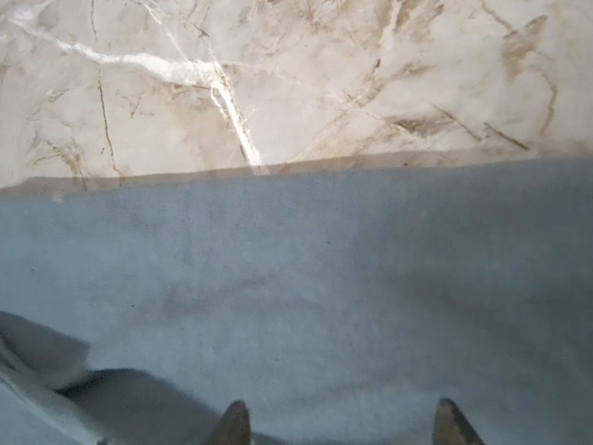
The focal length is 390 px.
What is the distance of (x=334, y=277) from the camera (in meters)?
0.148

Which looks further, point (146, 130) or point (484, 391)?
point (146, 130)

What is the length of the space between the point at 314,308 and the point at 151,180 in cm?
10.9

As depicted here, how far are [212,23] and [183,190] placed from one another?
0.281 ft

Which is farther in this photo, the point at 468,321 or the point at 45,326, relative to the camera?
the point at 45,326

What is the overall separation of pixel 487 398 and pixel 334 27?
0.147 metres

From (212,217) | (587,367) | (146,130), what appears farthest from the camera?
(146,130)

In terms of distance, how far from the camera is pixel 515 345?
0.115 metres

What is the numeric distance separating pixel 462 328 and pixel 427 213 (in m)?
0.038

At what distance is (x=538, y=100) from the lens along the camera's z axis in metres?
0.121

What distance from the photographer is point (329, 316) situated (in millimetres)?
147

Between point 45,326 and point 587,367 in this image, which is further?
point 45,326

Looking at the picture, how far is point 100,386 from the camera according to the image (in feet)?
0.641

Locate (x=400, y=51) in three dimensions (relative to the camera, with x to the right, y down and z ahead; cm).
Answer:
(4.2, -6.4, 14.8)

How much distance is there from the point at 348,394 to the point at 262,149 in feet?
0.330

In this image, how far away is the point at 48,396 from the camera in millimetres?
193

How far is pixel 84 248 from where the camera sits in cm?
22.0

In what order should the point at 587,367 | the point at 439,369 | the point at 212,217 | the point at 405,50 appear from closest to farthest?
the point at 587,367 < the point at 439,369 < the point at 405,50 < the point at 212,217

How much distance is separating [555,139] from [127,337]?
195 millimetres

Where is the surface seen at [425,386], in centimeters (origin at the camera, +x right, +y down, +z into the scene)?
(4.3, 5.1, 12.7)

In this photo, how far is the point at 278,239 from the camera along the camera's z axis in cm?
16.3

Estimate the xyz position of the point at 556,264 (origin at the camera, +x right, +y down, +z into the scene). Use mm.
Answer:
(81, 12, 112)

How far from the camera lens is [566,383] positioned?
0.351ft
